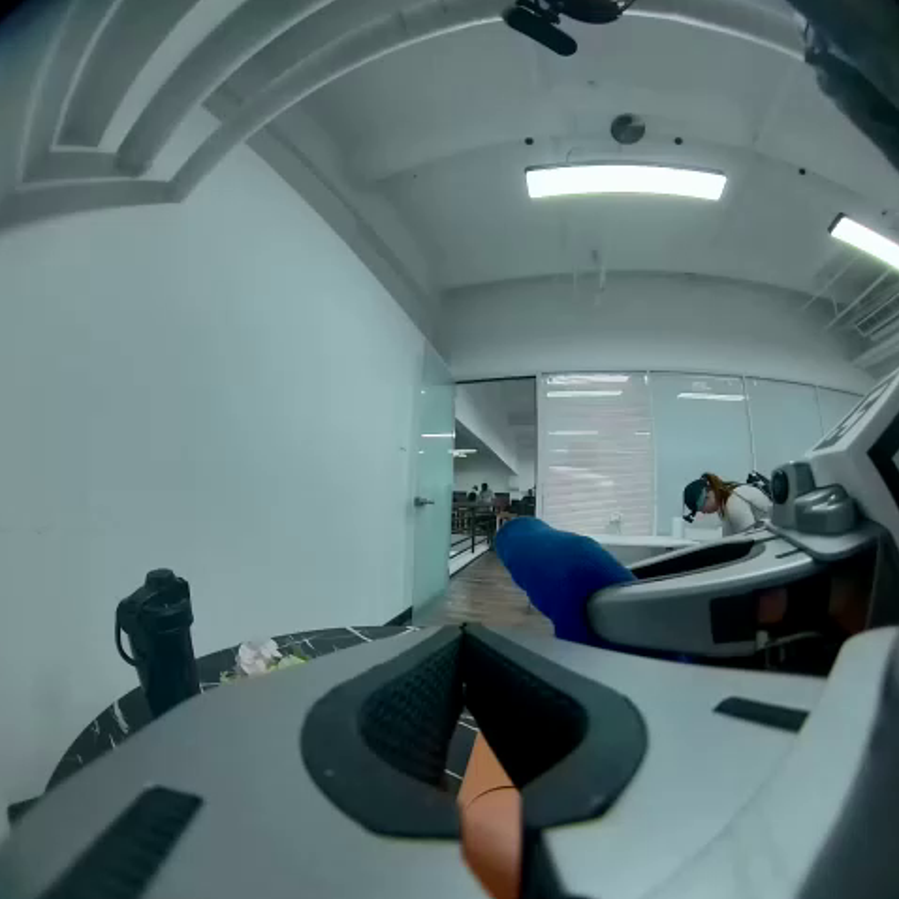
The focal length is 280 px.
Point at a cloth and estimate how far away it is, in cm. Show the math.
Location: (557, 567)
Edge pixels: (532, 605), (591, 538)
Size in pixels = √((591 - 532)² + (605 - 538)²) = 89 px
Physical size ≈ 4.9 cm
Depth = focal length · physical size / size in pixels = 280 · 4.9 / 89 = 15.4 cm
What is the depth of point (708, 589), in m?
0.083
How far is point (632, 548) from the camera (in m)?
2.077
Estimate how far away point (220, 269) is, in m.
0.767
